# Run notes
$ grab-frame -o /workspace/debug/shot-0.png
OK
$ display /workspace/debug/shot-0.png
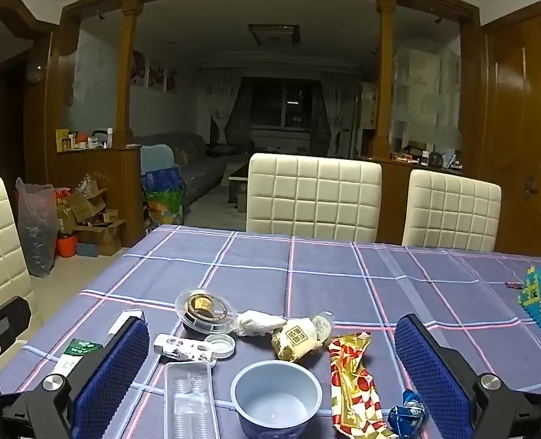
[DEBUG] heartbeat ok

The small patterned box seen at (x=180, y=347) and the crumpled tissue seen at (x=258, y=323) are 10.4 centimetres apart.
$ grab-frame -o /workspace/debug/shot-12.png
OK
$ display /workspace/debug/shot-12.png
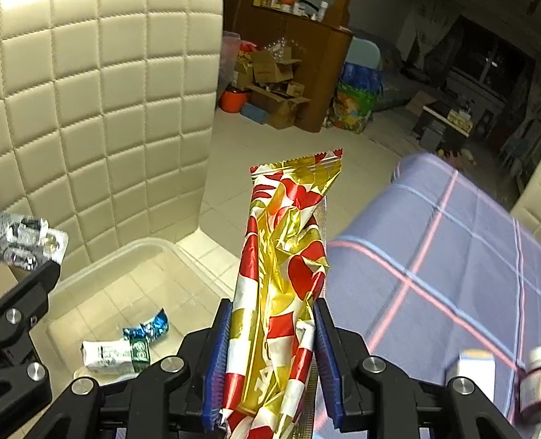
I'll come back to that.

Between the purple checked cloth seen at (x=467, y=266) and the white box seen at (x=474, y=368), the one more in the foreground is the white box.
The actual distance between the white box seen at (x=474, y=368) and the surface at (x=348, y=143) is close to 232.6 centimetres.
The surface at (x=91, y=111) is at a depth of 30.9 centimetres.
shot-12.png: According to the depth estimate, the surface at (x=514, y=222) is 42.6 centimetres from the camera.
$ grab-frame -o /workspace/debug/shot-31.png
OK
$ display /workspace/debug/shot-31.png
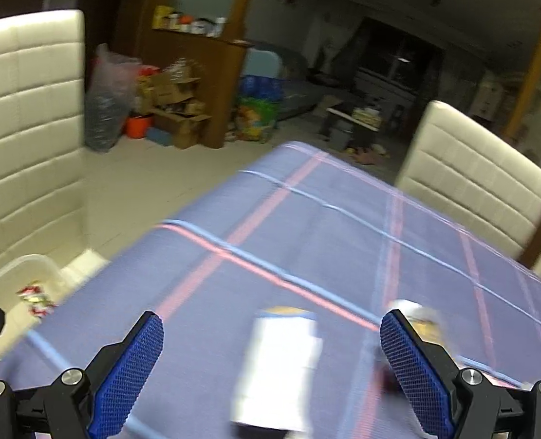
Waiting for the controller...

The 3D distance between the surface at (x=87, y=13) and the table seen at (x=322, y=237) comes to 332.1 centimetres.
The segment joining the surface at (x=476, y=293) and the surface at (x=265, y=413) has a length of 35.2 centimetres.
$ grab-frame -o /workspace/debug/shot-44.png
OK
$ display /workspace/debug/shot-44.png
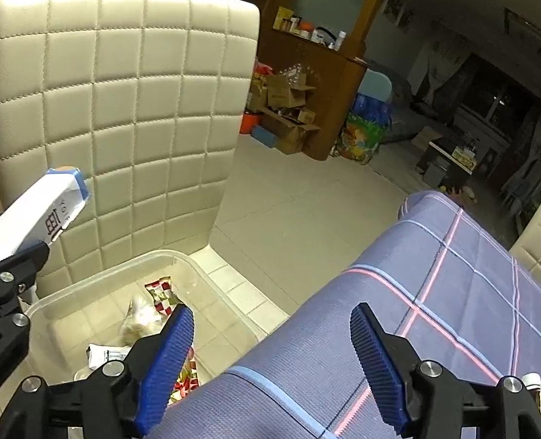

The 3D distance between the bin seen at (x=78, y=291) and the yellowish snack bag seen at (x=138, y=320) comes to 10.1 centimetres.
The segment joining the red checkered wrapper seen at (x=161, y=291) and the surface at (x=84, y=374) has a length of 19.8 centimetres.
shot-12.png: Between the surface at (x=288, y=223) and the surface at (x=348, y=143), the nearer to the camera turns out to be the surface at (x=288, y=223).
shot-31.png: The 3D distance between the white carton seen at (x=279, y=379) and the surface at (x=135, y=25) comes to 273.6 centimetres.
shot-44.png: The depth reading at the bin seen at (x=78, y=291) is 31.1 centimetres.
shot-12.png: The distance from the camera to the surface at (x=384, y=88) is 296.0 centimetres.
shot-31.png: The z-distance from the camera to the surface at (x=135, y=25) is 194.5 centimetres.
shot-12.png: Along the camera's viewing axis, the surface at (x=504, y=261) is 31.5 centimetres out.
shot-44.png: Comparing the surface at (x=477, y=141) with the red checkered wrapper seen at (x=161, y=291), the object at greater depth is the surface at (x=477, y=141).
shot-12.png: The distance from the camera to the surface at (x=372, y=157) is 226.6 centimetres.
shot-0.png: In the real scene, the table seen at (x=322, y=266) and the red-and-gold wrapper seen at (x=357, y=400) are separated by 35.1 centimetres, point to point.
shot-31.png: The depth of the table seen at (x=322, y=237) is 32.8 centimetres.
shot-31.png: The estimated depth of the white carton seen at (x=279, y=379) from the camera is 14.4 centimetres.
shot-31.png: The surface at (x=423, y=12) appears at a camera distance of 369.8 centimetres.
